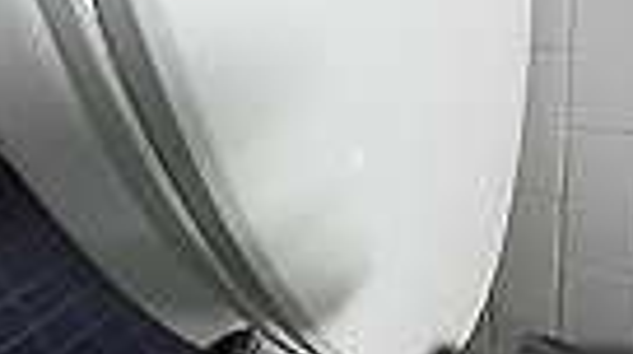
Prompt: Please report the distance between the lens and the spot at pixel (x=518, y=319). Reply in plain English.
Response: Depth: 55.7 cm.

Prompt: Is the spot at pixel (x=537, y=2) farther from the camera than the spot at pixel (x=39, y=142), or is it the other way around? Reply in plain English.
Response: The spot at pixel (x=537, y=2), I'd say.

Prompt: Distance from the spot at pixel (x=518, y=319) to the spot at pixel (x=542, y=170)? Reply in plain English.
Response: Roughly 22.0 cm.

Prompt: quick q: the spot at pixel (x=542, y=170) farther from cam than the spot at pixel (x=258, y=305)? Answer yes or no.
Response: yes

Prompt: Give the depth of the spot at pixel (x=2, y=123) relative to the camera. Reply in plain English.
Response: The spot at pixel (x=2, y=123) sits about 14.0 cm away.

Prompt: Depth estimate for the spot at pixel (x=211, y=272), please. Reply in plain English.
Response: Around 15.3 cm.

Prompt: What's the straight distance from the spot at pixel (x=537, y=2) over to the spot at pixel (x=2, y=123)? Reply in plain English.
Response: Around 43.3 cm, point to point.

